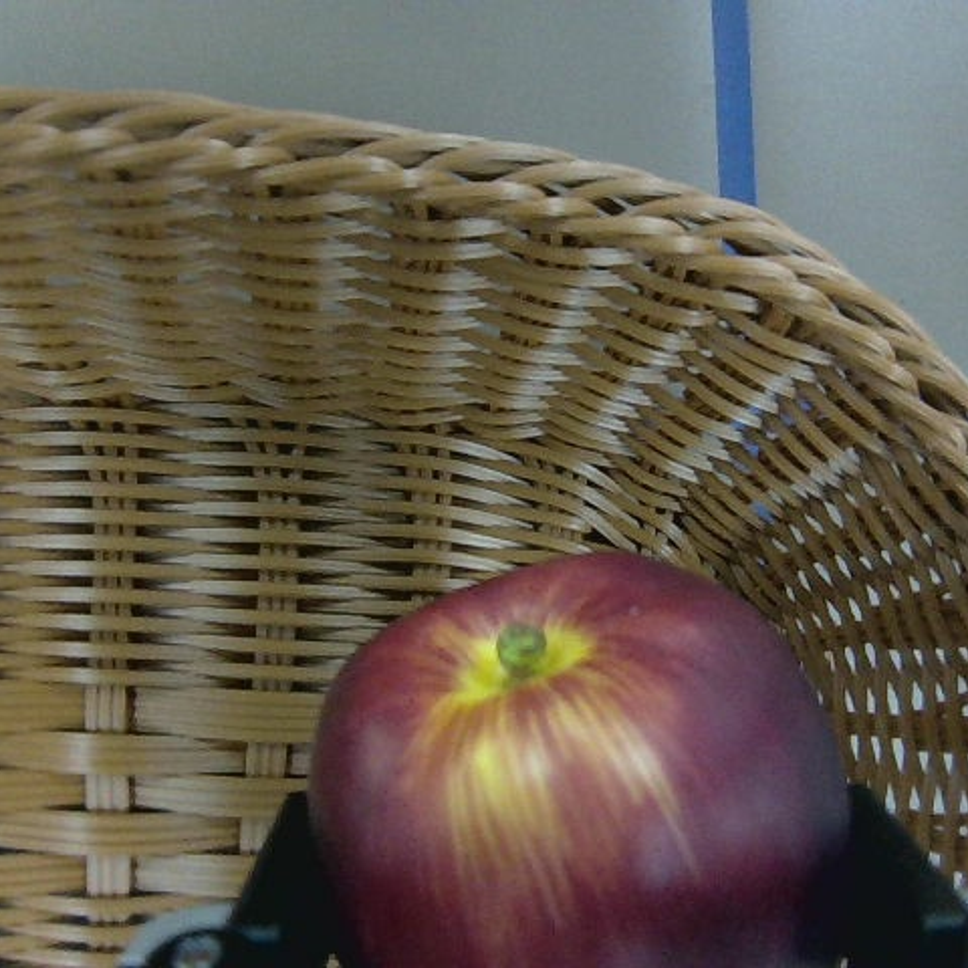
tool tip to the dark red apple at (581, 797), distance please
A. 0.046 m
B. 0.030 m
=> A
